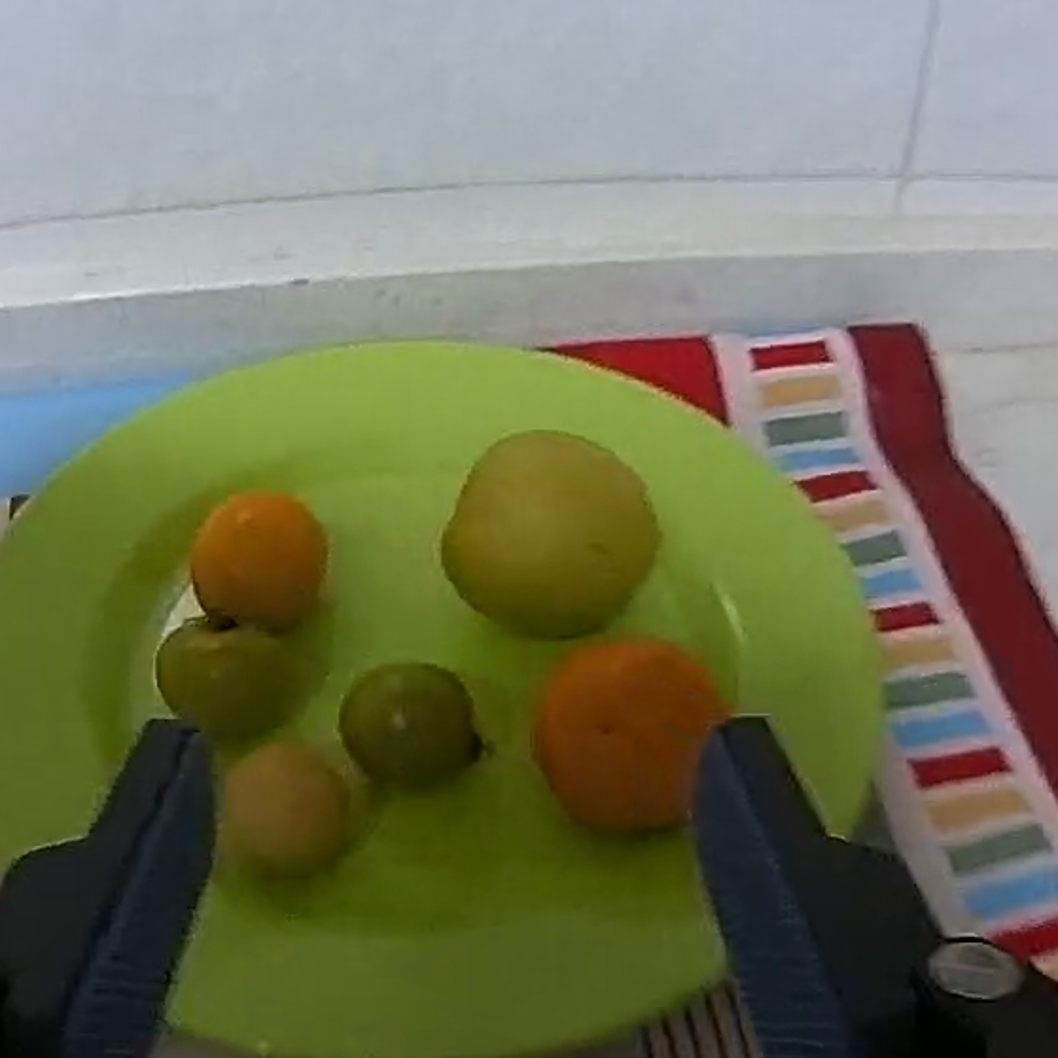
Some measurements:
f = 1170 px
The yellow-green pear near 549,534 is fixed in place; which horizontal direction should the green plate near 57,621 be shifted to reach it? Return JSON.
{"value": "right"}
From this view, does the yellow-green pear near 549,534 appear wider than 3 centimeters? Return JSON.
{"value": true}
